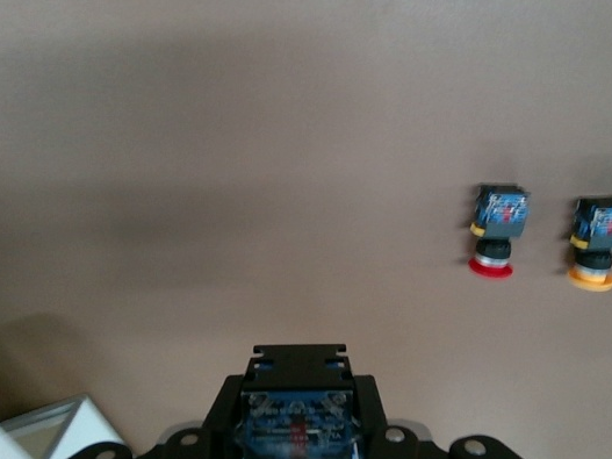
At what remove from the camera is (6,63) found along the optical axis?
0.336 meters

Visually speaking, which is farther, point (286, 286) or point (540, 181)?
point (286, 286)

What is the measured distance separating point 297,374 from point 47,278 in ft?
1.179

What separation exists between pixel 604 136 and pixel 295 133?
25.0 cm

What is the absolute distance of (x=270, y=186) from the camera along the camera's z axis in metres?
0.374

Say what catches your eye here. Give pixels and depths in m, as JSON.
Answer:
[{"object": "red-capped button", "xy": [496, 232], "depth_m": 0.359}, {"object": "yellow-capped button", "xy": [597, 244], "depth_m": 0.363}]

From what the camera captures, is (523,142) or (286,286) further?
(286,286)

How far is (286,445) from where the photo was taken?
135 mm

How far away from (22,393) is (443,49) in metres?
0.521

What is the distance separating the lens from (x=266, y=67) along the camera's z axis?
1.094 ft

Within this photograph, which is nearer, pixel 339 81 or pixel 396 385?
pixel 339 81

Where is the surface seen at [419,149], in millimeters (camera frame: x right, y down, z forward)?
(92, -65, 358)

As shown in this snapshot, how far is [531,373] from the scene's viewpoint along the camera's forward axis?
462 mm

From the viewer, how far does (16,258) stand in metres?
0.407

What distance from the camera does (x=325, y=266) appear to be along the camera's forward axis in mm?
406

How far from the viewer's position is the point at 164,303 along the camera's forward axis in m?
0.427

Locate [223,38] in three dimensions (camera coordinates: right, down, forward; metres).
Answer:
(-0.059, -0.136, 0.325)

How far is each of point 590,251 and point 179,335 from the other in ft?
1.262
